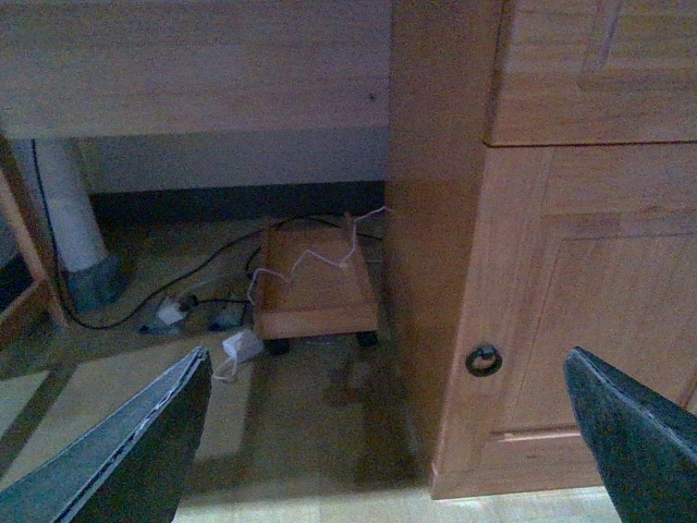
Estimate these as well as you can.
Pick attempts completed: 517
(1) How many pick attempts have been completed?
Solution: 517 pick attempts
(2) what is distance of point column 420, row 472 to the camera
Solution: 0.676 m.
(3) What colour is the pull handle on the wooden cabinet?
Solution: The pull handle is black.
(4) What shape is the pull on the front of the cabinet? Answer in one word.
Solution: Ring
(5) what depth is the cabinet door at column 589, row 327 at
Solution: 0.475 m.
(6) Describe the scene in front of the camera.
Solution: The view is of the space under a wooden desk, with a panelled wooden cabinet on the right. On the floor under the desk are a low wooden platform on wheels, dark and white cables, and a few small white items that look like plugs or adapters. Two dark gripper fingers reach in from the bottom corners.
